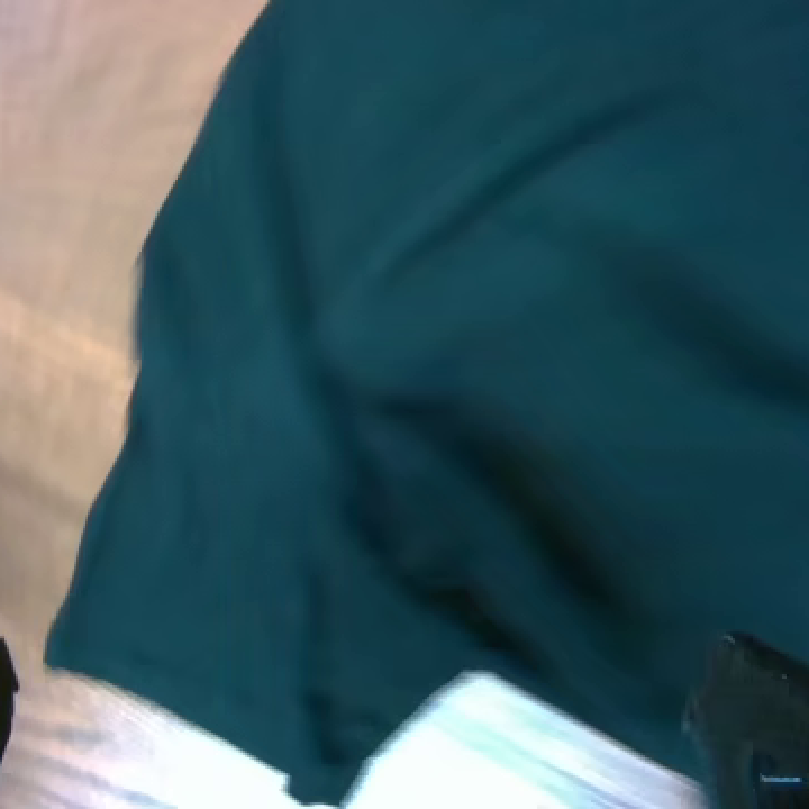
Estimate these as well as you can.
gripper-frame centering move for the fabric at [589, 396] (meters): right 0.09, then down 0.04
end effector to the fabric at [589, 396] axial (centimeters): 17
